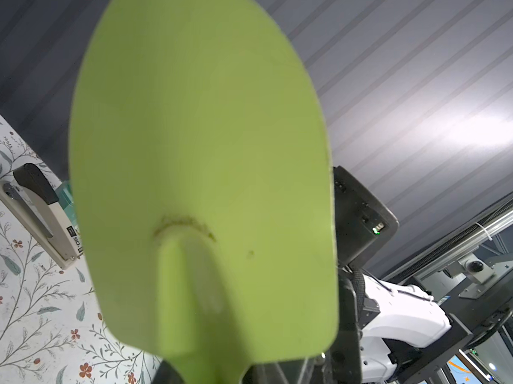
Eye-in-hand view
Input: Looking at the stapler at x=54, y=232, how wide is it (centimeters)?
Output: roughly 5.7 cm
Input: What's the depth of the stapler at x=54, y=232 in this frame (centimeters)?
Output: roughly 42.4 cm
